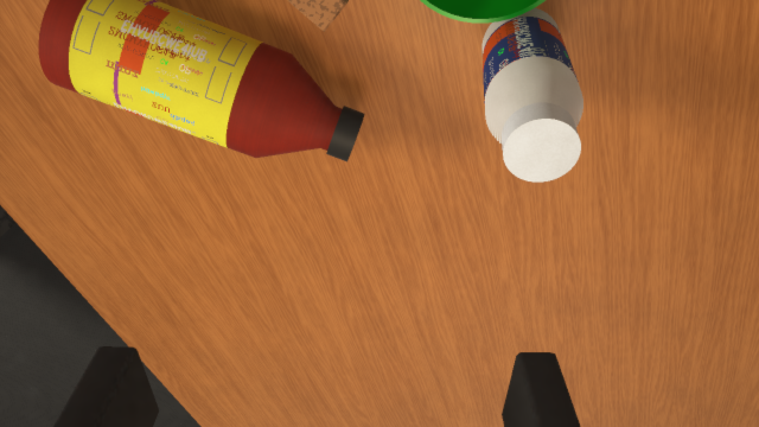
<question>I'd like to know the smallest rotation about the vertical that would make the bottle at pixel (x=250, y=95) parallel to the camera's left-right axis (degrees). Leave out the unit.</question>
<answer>20</answer>
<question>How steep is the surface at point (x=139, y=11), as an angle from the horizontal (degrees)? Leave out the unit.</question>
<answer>76</answer>
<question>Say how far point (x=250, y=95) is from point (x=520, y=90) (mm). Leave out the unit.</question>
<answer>135</answer>
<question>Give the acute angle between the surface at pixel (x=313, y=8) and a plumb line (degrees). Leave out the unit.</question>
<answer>90</answer>
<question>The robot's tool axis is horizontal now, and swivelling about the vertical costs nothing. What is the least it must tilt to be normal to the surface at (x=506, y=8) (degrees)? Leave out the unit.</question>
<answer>7</answer>
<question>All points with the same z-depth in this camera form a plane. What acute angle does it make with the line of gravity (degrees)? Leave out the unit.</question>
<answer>50</answer>
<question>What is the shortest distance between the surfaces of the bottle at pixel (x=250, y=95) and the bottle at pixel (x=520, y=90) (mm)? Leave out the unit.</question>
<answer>69</answer>
